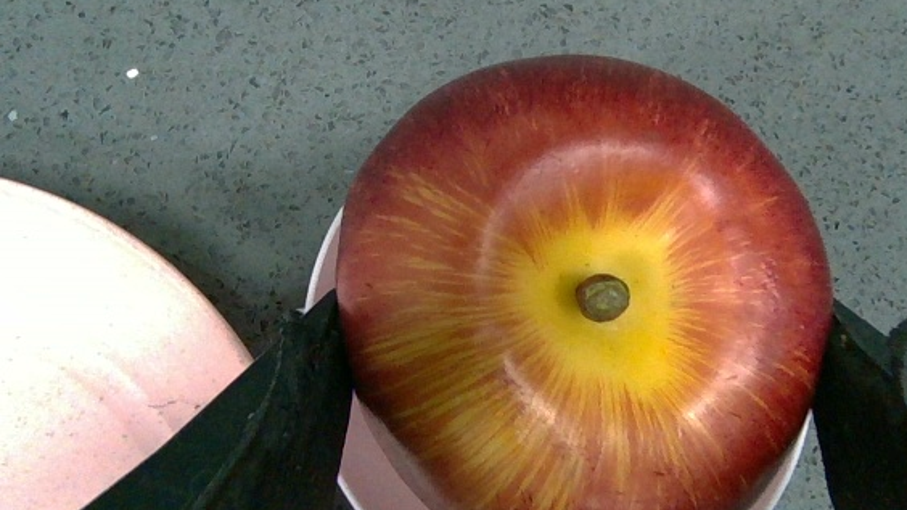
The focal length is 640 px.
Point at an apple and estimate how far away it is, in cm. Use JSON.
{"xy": [584, 290], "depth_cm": 8.2}
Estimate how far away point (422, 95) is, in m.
0.21
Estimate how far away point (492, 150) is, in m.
0.09
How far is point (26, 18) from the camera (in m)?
0.20
